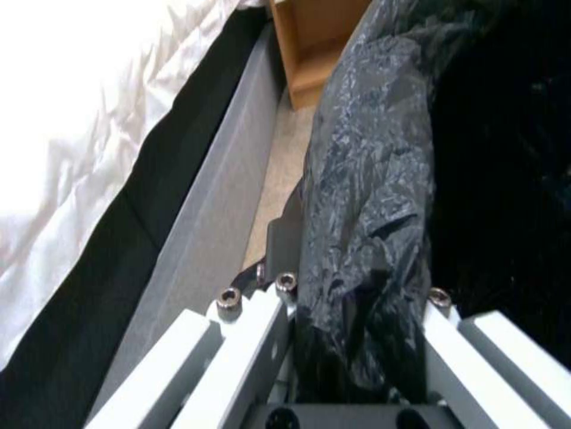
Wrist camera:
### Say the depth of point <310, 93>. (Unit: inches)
40.2 inches

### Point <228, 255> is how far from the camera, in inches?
23.9 inches

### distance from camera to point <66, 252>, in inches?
10.6 inches

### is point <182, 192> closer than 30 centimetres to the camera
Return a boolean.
False

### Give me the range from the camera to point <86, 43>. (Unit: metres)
0.297 metres

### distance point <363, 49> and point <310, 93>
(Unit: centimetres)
95.6 centimetres

